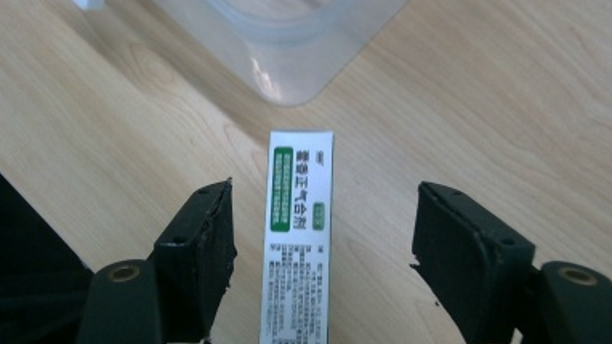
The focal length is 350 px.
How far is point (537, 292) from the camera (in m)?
0.066
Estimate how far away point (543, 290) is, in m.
0.064
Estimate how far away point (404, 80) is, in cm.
24.9
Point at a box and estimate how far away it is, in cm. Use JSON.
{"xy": [295, 276], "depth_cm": 13.8}
